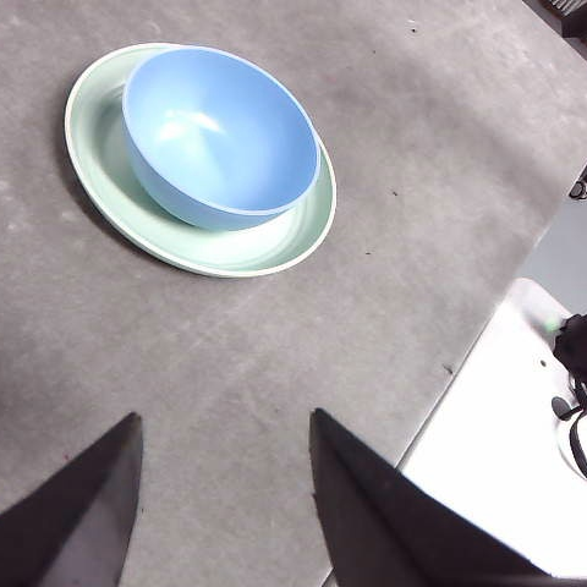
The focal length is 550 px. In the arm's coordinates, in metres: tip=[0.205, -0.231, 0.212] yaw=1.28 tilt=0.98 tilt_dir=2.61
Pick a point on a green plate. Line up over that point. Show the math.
Green plate: at (263, 250)
Where the gripper would land: (104, 556)
Error right in the picture ≈ 0.091 m
Error up in the picture ≈ 0.206 m
Picture right, in the arm's axes = (cos(yaw), sin(yaw)) = (cos(1.28), sin(1.28)) = (0.287, 0.958)
Picture up, in the arm's axes = (-sin(yaw), cos(yaw)) = (-0.958, 0.287)
Move = error right × picture right + error up × picture up = 0.091 × (0.287, 0.958) + 0.206 × (-0.958, 0.287) = (-0.171, 0.146) m
New position = tip + move = (0.205, -0.231) + (-0.171, 0.146) = (0.034, -0.085) m
Distance to move = √((-0.171)² + 0.146²) = 0.225 m
Lined up to begin with (within 0.02 m)? 0.225 ≥ 0.02, so no
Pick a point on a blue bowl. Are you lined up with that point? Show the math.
Blue bowl: at (225, 152)
Where the gripper would land: (104, 556)
Error right in the picture ≈ 0.056 m
Error up in the picture ≈ 0.280 m
Picture right, in the arm's axes = (cos(yaw), sin(yaw)) = (cos(1.28), sin(1.28)) = (0.287, 0.958)
Picture up, in the arm's axes = (-sin(yaw), cos(yaw)) = (-0.958, 0.287)
Move = error right × picture right + error up × picture up = 0.056 × (0.287, 0.958) + 0.280 × (-0.958, 0.287) = (-0.252, 0.134) m
New position = tip + move = (0.205, -0.231) + (-0.252, 0.134) = (-0.047, -0.097) m
Distance to move = √((-0.252)² + 0.134²) = 0.285 m
Lined up (within 0.02 m)? 0.285 ≥ 0.02, so no
